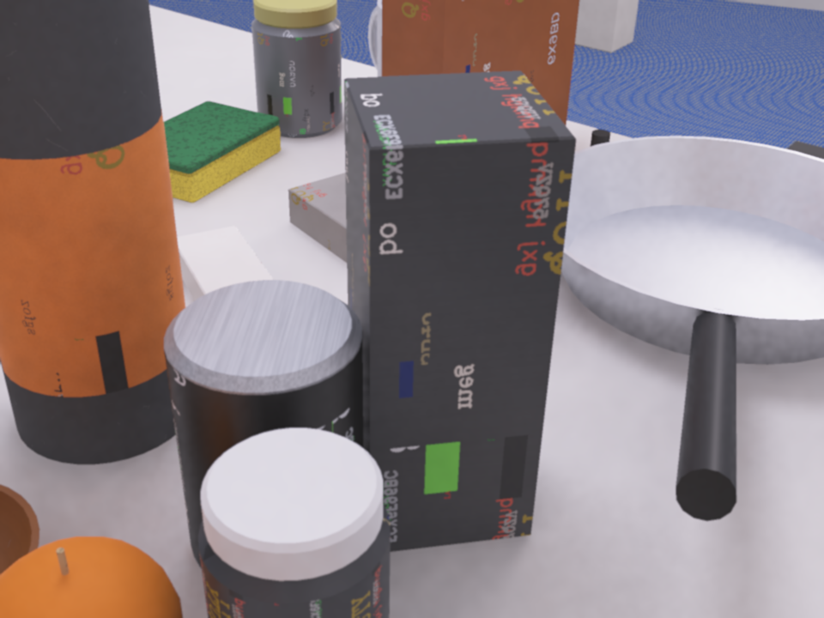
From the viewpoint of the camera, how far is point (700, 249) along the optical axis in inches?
25.69

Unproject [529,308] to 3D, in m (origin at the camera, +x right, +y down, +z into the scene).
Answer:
(0.044, 0.000, 0.371)

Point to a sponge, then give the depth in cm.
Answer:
(216, 147), 71.6 cm

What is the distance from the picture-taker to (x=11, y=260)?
41.3 centimetres

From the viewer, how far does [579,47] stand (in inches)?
121.83

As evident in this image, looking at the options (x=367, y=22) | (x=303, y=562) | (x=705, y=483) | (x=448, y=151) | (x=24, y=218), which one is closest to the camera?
(x=303, y=562)

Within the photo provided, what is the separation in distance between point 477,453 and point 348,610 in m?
0.118

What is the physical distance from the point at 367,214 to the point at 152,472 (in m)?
0.196

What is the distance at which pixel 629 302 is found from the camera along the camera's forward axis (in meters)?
0.542

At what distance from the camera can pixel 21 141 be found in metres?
0.383

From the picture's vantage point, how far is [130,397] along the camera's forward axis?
458mm

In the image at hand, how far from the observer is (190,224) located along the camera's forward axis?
2.220ft

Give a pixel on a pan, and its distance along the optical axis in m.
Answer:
(706, 255), 0.646 m

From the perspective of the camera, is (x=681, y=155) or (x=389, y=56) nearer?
(x=389, y=56)

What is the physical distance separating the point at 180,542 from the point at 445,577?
0.115m

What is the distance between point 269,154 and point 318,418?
44.3 cm

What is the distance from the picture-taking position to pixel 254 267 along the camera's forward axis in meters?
0.588

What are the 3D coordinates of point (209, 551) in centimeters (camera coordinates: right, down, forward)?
(-6.2, 7.4, 30.4)
